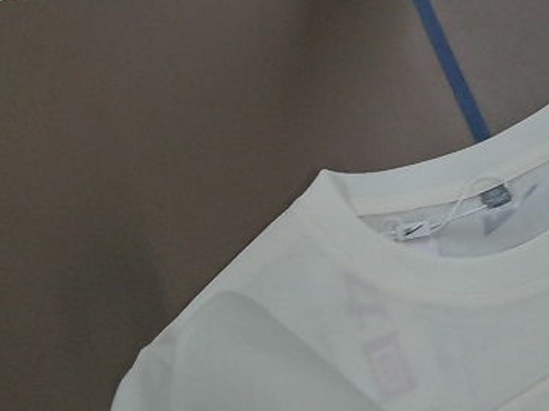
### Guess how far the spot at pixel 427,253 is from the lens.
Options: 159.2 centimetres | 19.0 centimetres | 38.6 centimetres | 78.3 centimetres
38.6 centimetres

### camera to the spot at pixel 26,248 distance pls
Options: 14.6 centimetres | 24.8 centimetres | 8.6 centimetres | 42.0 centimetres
42.0 centimetres

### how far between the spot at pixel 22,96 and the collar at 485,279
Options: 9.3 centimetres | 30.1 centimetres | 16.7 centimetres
30.1 centimetres

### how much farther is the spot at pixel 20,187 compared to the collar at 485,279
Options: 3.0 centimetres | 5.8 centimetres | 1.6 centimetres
5.8 centimetres

